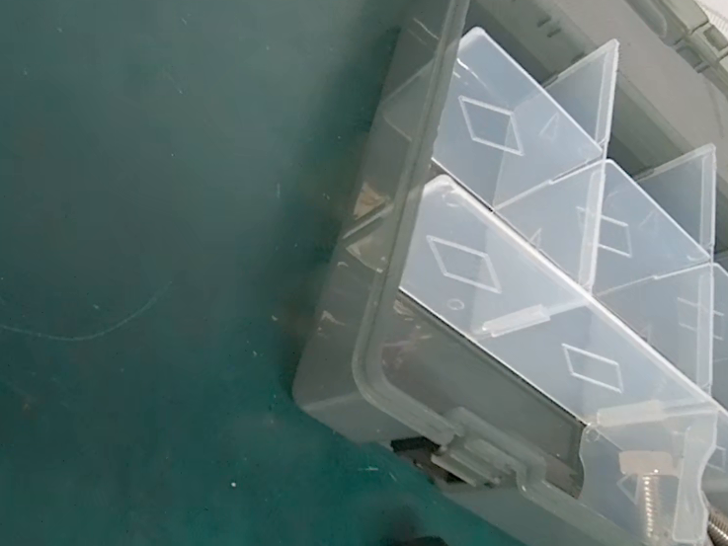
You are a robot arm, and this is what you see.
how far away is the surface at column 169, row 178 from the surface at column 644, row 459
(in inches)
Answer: 8.2 in
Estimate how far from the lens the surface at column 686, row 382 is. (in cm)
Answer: 26.6 cm
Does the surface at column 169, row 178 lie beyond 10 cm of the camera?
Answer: Yes
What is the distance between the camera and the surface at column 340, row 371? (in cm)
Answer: 19.6 cm
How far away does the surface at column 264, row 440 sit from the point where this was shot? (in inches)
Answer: 8.3 in
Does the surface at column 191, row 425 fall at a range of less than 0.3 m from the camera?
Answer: Yes
